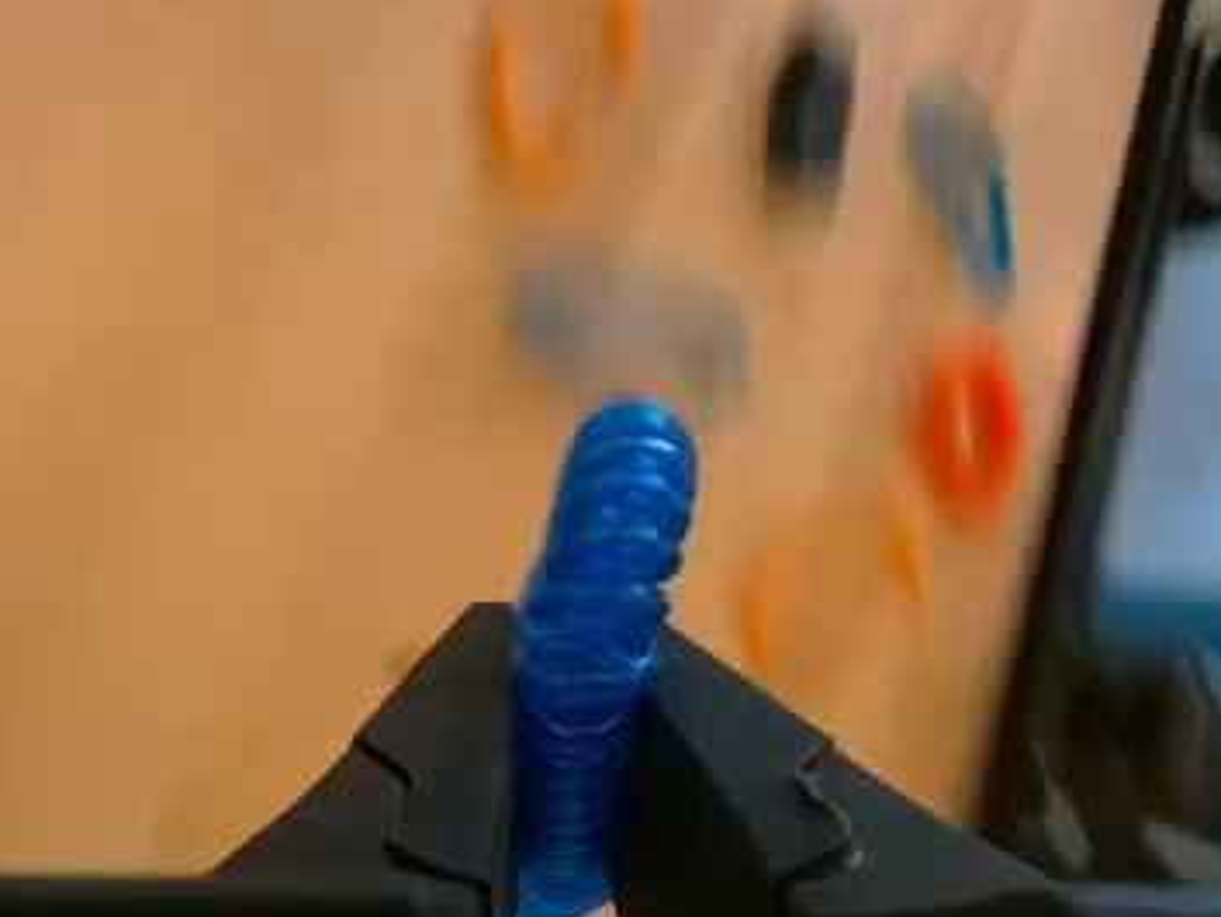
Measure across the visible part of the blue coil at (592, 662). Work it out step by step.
True size ≈ 1.0 cm
Endpoints: (516, 645), (651, 675)
Apparent size = √((651 - 516)² + (675 - 645)²) = 138 px
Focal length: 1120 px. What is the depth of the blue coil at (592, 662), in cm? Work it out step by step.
Distance from the camera = focal length × true size / apparent size = 1120 × 1.0 / 138 = 8.1 cm
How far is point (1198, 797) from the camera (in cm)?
32.0
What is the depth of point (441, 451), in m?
0.29
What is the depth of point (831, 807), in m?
0.07
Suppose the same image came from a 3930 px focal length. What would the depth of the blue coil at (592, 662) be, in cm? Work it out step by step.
Distance from the camera = focal length × true size / apparent size = 3930 × 1.0 / 138 = 28.5 cm
